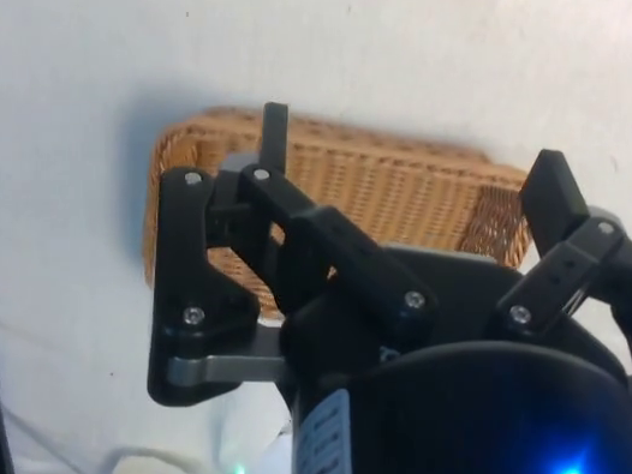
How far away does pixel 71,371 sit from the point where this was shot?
~76.4 cm
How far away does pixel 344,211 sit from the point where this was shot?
~62.1 cm
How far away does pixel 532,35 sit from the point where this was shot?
~53.5 cm
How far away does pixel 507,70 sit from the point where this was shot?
~55.2 cm
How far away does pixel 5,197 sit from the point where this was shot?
~62.0 cm
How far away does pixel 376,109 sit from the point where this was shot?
~57.2 cm
